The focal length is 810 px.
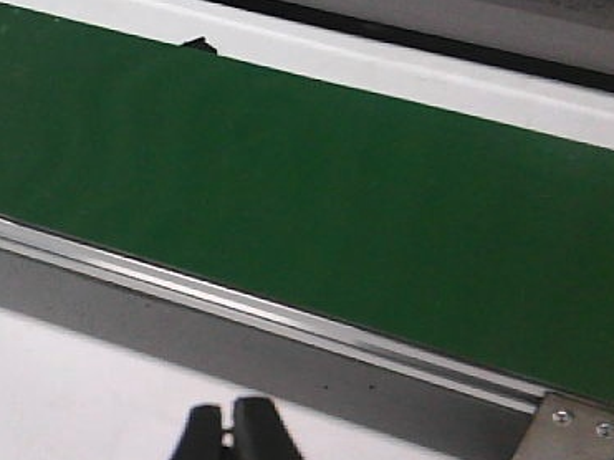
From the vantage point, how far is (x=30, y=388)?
373 mm

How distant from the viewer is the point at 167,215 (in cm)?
35.9

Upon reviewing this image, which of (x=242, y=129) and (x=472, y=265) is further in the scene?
(x=242, y=129)

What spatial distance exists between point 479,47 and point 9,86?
12.69 inches

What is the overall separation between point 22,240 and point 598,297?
0.246 metres

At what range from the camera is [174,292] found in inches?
13.55

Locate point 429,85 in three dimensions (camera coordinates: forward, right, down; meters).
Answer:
(0.557, 0.081, -0.097)

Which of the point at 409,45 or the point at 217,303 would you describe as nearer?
the point at 217,303

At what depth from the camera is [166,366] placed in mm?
389

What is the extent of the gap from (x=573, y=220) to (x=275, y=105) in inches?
5.99

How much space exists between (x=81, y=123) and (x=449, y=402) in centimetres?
22.3

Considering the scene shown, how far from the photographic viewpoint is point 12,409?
0.364m

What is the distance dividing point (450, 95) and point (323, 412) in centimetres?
25.9

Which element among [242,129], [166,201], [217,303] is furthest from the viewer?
[242,129]

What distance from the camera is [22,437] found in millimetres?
355

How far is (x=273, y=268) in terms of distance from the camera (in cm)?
34.3

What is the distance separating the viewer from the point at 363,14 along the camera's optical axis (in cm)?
58.4

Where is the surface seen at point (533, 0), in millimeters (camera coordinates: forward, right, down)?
(526, 139, -142)

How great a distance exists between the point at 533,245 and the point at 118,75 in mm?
224

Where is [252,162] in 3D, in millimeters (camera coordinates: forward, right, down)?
(387, -26, -32)

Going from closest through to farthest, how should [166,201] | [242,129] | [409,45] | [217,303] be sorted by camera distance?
[217,303] < [166,201] < [242,129] < [409,45]

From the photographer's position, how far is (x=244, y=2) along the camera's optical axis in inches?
23.85
